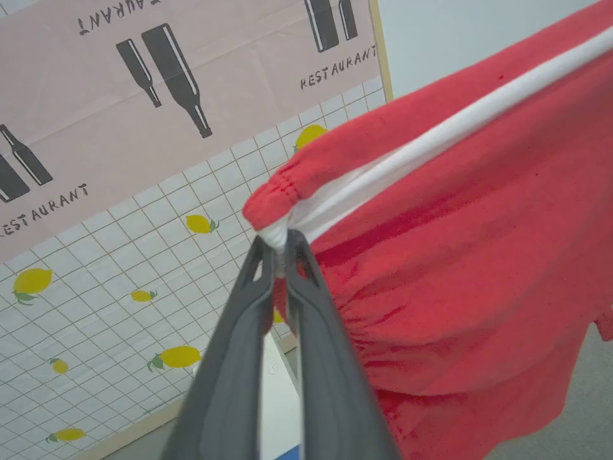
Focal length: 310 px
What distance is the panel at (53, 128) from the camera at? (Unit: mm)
roughly 424 mm

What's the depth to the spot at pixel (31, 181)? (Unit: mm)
roughly 440 mm

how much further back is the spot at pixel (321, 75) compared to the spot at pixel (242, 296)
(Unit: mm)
roughly 501 mm

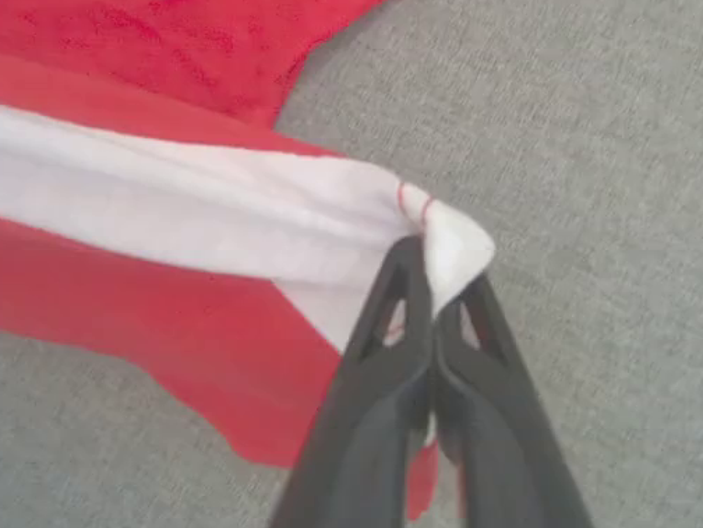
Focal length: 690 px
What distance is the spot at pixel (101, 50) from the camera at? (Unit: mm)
roughly 222 mm

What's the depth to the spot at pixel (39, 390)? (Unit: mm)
roughly 211 mm

